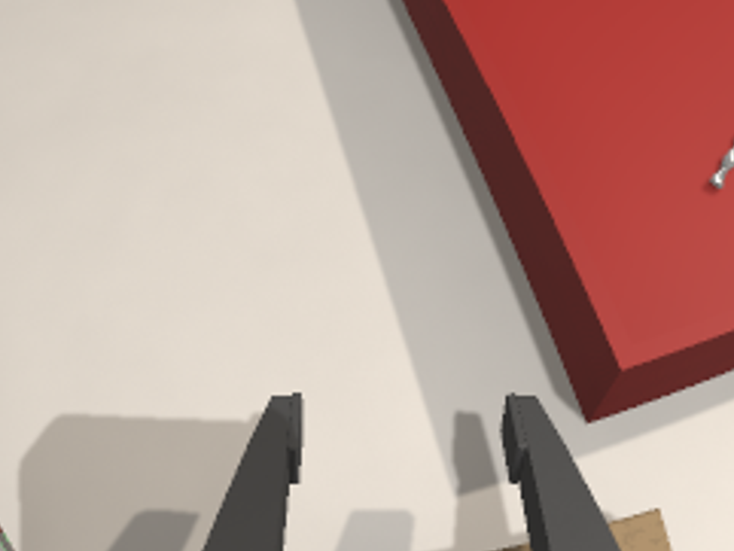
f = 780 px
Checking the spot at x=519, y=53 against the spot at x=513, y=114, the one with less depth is the spot at x=513, y=114.
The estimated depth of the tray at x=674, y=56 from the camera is 238 mm.
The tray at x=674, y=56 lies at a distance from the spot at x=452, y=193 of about 94 mm.
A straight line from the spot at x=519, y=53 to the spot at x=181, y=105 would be 111 mm long.
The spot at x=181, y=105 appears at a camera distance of 242 mm.
